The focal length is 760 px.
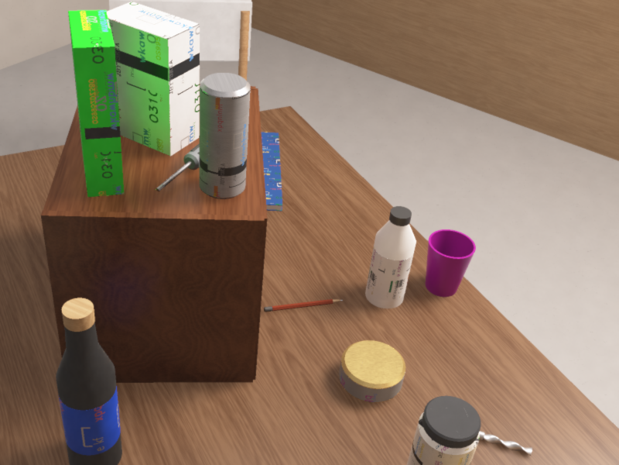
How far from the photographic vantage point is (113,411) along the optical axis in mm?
823

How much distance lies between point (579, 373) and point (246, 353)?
170.3cm

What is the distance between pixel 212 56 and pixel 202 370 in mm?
1594

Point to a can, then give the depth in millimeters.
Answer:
[224,134], 809 millimeters

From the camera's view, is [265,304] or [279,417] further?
[265,304]

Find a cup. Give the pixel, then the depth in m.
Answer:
(446, 267), 1.122 m

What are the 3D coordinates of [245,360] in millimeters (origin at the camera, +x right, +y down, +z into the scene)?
(-81, 163, 969)

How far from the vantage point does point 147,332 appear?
3.032 feet

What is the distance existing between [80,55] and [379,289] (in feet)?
1.83

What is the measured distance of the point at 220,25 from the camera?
2328 millimetres

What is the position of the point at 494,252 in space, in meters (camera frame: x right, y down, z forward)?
(0.685, 0.073, 2.829)

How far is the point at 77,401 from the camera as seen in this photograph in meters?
0.78

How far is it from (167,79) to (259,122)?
178 mm

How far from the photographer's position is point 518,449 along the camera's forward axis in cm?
94.1

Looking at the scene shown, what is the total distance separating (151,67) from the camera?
0.87 m

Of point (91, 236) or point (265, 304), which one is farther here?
point (265, 304)

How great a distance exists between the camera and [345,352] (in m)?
1.01

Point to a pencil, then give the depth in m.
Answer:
(300, 304), 1.113 m

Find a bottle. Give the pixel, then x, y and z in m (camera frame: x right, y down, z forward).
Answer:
(391, 260), at (0.116, 0.040, 1.079)

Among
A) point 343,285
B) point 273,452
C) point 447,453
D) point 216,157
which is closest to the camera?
point 447,453

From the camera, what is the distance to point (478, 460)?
928 mm
